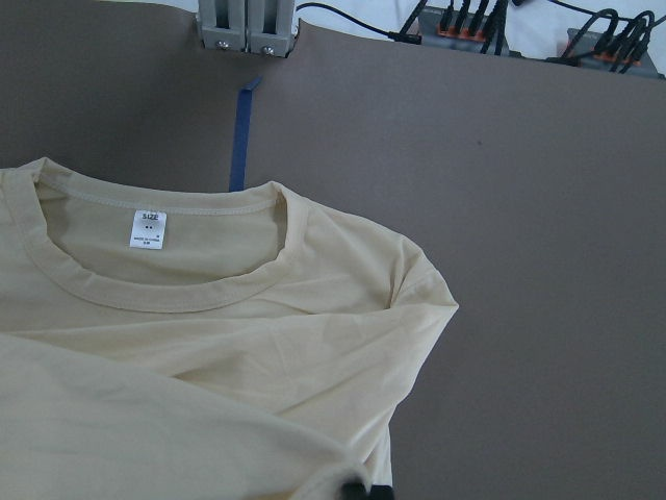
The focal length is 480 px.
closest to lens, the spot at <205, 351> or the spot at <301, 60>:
the spot at <205, 351>
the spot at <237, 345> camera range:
0.320 metres
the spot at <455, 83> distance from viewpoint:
0.390 metres
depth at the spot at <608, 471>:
0.346 metres
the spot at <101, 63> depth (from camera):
0.344 metres
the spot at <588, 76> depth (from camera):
0.415 metres
